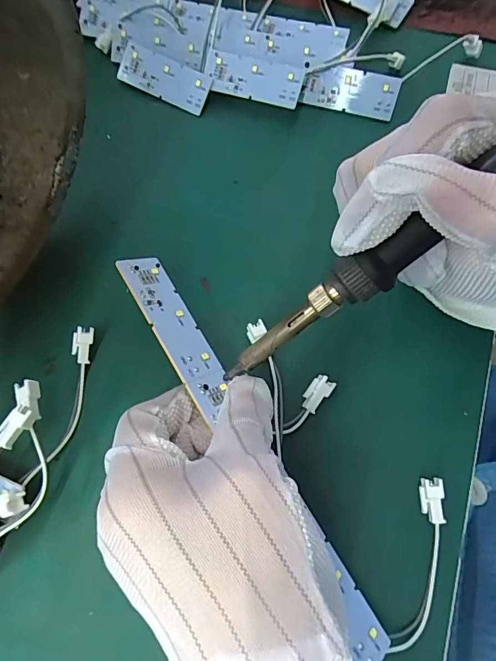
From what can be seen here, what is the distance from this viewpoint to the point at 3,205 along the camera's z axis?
0.771 ft

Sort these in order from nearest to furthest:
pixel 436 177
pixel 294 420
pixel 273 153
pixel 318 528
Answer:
pixel 436 177
pixel 318 528
pixel 294 420
pixel 273 153

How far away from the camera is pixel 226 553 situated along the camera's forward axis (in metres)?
0.128

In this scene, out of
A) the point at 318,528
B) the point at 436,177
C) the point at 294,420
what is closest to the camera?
the point at 436,177

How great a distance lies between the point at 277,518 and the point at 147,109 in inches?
10.85

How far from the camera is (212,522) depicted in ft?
0.438

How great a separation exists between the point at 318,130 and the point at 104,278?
0.166 m

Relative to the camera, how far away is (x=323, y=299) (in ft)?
0.566

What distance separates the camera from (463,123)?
13.6 centimetres

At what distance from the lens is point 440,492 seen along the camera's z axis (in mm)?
198

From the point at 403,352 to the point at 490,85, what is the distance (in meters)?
0.214

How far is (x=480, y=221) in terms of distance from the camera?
5.28 inches

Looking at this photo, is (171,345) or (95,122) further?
(95,122)

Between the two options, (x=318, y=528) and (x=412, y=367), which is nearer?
(x=318, y=528)

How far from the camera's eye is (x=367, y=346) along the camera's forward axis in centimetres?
22.7

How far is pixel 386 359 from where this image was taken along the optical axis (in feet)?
0.743

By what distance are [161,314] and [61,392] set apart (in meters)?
0.074

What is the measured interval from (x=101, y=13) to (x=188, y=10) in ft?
0.200

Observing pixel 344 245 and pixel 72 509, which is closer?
pixel 344 245

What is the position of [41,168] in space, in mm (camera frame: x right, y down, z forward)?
(-109, -86, 233)

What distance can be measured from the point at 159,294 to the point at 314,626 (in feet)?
0.476

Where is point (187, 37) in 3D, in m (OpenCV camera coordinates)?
(-0.041, -0.199, 0.299)

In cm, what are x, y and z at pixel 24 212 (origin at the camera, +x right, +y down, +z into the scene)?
(-12.2, -6.4, 24.0)
